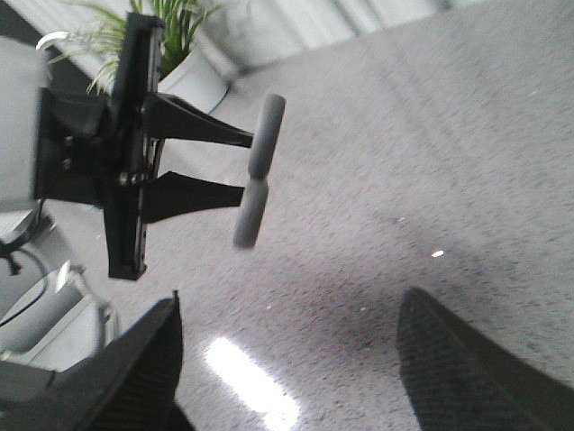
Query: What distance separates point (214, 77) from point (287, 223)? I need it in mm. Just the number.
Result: 617
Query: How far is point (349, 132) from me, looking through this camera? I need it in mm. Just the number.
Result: 576
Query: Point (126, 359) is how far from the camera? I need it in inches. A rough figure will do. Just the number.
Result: 3
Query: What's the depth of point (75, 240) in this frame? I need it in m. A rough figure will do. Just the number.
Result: 1.11
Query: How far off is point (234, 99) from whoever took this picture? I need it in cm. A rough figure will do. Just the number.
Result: 101
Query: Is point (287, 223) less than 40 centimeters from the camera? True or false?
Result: False.
